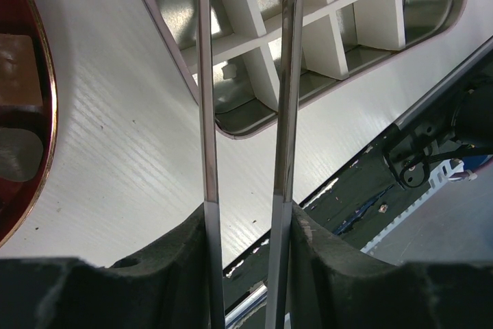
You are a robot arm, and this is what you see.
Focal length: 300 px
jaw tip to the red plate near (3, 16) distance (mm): 160
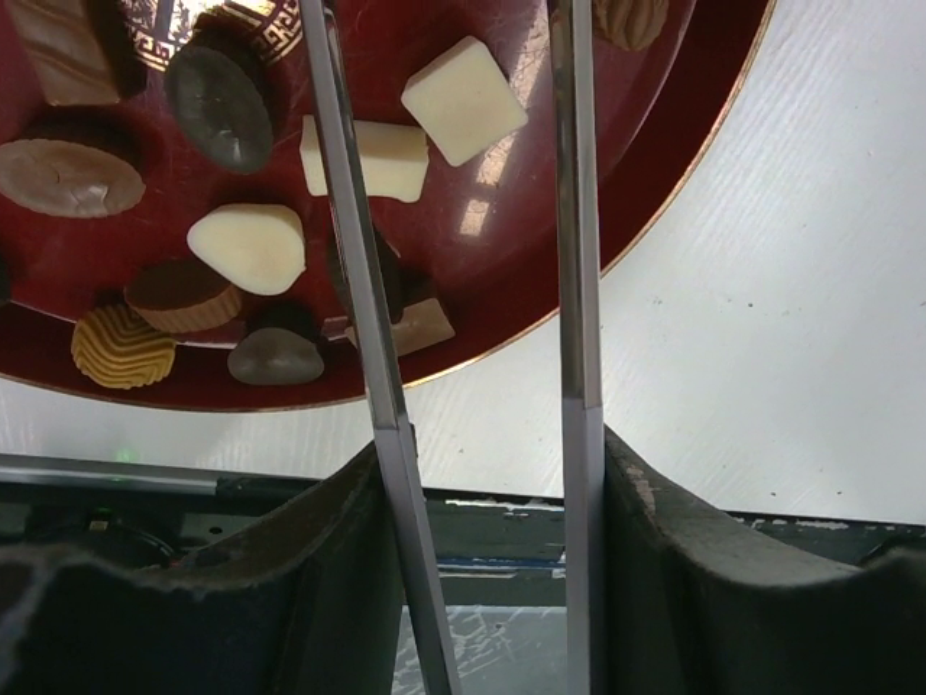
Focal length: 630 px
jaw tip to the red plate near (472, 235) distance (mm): 96
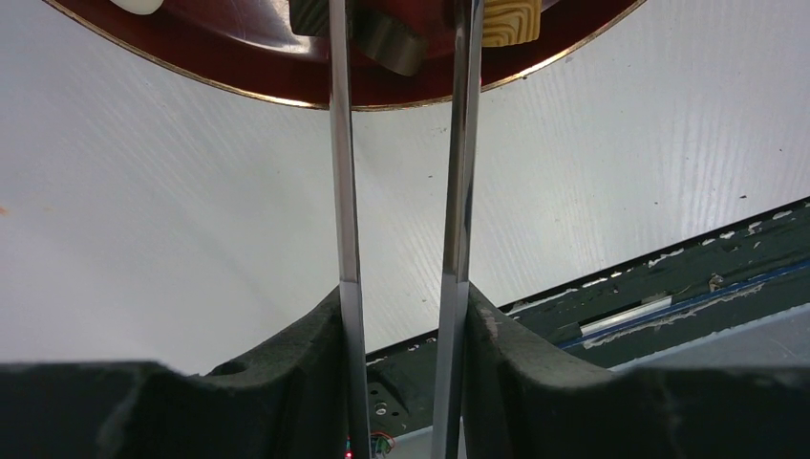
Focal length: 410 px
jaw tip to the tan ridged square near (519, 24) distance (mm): 102
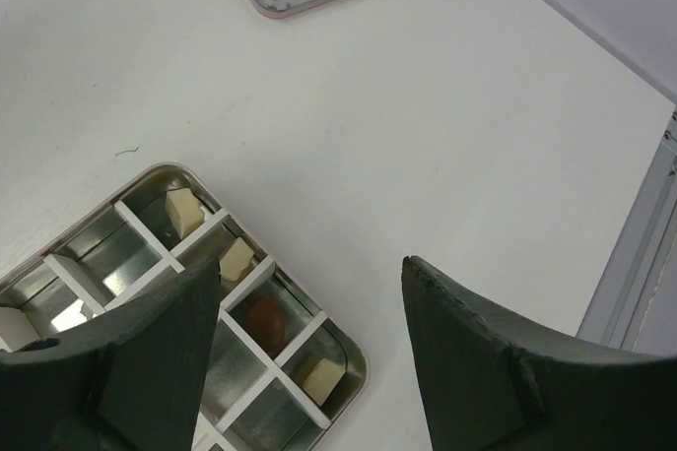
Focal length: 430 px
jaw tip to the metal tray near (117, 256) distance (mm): 187
